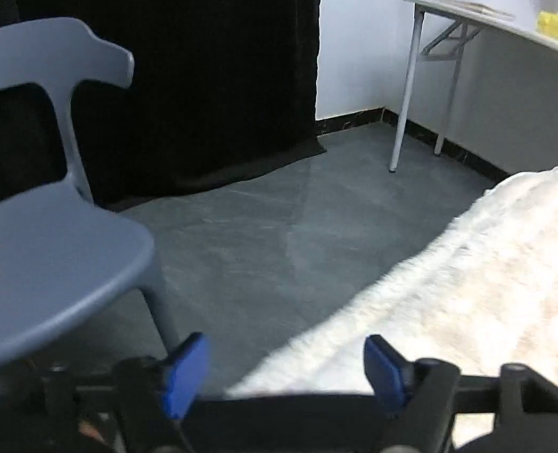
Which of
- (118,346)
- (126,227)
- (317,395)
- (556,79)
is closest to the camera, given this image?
(317,395)

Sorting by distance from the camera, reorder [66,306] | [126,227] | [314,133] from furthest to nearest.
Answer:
1. [314,133]
2. [126,227]
3. [66,306]

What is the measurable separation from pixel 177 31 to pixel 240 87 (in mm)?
339

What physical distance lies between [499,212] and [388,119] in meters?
1.646

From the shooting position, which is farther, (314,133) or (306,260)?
(314,133)

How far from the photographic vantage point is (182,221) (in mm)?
1348

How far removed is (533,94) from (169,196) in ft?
4.938

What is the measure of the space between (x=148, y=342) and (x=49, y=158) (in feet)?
1.707

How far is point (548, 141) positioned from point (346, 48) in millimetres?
992

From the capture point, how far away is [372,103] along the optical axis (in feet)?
6.491

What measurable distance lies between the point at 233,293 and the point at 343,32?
1288 mm

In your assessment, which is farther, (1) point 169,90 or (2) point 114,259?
(1) point 169,90

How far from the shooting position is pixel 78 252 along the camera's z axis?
1.720 feet

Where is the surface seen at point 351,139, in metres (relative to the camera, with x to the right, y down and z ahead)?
(0.352, -0.426, 1.885)

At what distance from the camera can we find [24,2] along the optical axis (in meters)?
0.793

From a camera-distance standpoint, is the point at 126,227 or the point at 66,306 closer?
the point at 66,306

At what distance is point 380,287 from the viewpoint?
40.2 cm

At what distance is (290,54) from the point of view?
142.6 cm

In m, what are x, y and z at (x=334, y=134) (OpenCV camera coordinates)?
(0.271, -0.456, 1.922)

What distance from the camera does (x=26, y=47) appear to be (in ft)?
1.805

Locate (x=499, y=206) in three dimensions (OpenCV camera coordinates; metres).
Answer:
(0.318, -0.033, 0.512)

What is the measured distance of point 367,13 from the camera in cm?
164.2

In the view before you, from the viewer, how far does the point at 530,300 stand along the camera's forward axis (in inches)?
14.39
